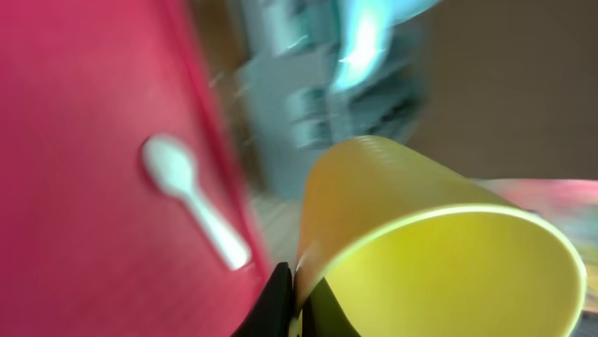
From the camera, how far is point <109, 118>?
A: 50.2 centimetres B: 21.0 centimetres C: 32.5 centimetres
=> B
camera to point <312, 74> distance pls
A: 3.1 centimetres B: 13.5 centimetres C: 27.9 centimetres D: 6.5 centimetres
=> C
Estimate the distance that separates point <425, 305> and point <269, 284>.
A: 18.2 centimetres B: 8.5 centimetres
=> B
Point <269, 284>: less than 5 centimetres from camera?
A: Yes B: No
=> B
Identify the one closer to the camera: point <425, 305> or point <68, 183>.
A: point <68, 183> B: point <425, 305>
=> B
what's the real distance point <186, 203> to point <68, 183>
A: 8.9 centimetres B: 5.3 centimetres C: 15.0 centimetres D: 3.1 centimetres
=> A
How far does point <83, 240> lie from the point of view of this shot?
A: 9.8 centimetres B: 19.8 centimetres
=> B
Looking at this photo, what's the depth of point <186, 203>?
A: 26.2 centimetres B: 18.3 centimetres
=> A
